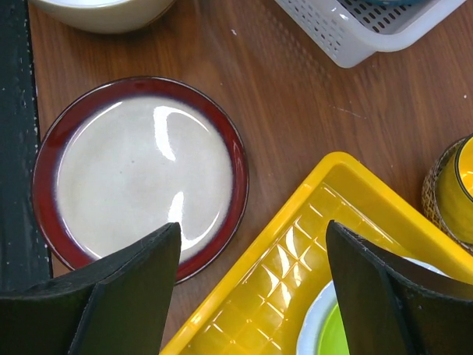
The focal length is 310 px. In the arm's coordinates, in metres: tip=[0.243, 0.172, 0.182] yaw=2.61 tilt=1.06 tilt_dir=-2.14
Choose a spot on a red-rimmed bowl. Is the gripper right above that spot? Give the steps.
Red-rimmed bowl: at (72, 253)
Spot straight below the gripper: (243, 239)
Gap right in the picture: about -0.158 m
Gap up in the picture: about -0.014 m
Picture right, in the arm's axes = (cos(yaw), sin(yaw)) = (cos(2.61), sin(2.61)) = (-0.862, 0.507)
Picture up, in the arm's axes = (-sin(yaw), cos(yaw)) = (-0.507, -0.862)
Move = gap right * picture right + gap up * picture up = -0.158 * (-0.862, 0.507) + (-0.014) * (-0.507, -0.862) = (0.143, -0.068) m
New position = tip + move = (0.243, 0.172) + (0.143, -0.068) = (0.386, 0.104) m
Distance to move = sqrt(0.143^2 + (-0.068)^2) = 0.158 m
Lined up (within 0.02 m)? 0.158 >= 0.02, so no
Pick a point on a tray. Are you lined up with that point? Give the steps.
Tray: at (243, 331)
Spot straight below the gripper: (243, 239)
Gap right in the picture: about 0.000 m
Gap up in the picture: about -0.089 m
Picture right, in the arm's axes = (cos(yaw), sin(yaw)) = (cos(2.61), sin(2.61)) = (-0.862, 0.507)
Picture up, in the arm's axes = (-sin(yaw), cos(yaw)) = (-0.507, -0.862)
Move = gap right * picture right + gap up * picture up = 0.000 * (-0.862, 0.507) + (-0.089) * (-0.507, -0.862) = (0.045, 0.077) m
New position = tip + move = (0.243, 0.172) + (0.045, 0.077) = (0.288, 0.249) m
Distance to move = sqrt(0.045^2 + 0.077^2) = 0.089 m
Lined up (within 0.02 m)? 0.089 >= 0.02, so no
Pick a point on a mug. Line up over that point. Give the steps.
Mug: at (460, 212)
Spot straight below the gripper: (243, 239)
Gap right in the picture: about 0.178 m
Gap up in the picture: about 0.020 m
Picture right, in the arm's axes = (cos(yaw), sin(yaw)) = (cos(2.61), sin(2.61)) = (-0.862, 0.507)
Picture up, in the arm's axes = (-sin(yaw), cos(yaw)) = (-0.507, -0.862)
Move = gap right * picture right + gap up * picture up = 0.178 * (-0.862, 0.507) + 0.020 * (-0.507, -0.862) = (-0.164, 0.073) m
New position = tip + move = (0.243, 0.172) + (-0.164, 0.073) = (0.079, 0.245) m
Distance to move = sqrt((-0.164)^2 + 0.073^2) = 0.180 m
Lined up before moving (within 0.02 m)? 0.180 >= 0.02, so no
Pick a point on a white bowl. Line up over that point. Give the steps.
White bowl: at (94, 15)
Spot straight below the gripper: (243, 239)
Gap right in the picture: about -0.134 m
Gap up in the picture: about 0.188 m
Picture right, in the arm's axes = (cos(yaw), sin(yaw)) = (cos(2.61), sin(2.61)) = (-0.862, 0.507)
Picture up, in the arm's axes = (-sin(yaw), cos(yaw)) = (-0.507, -0.862)
Move = gap right * picture right + gap up * picture up = -0.134 * (-0.862, 0.507) + 0.188 * (-0.507, -0.862) = (0.020, -0.230) m
New position = tip + move = (0.243, 0.172) + (0.020, -0.230) = (0.263, -0.058) m
Distance to move = sqrt(0.020^2 + (-0.230)^2) = 0.231 m
Lined up before moving (within 0.02 m)? 0.231 >= 0.02, so no
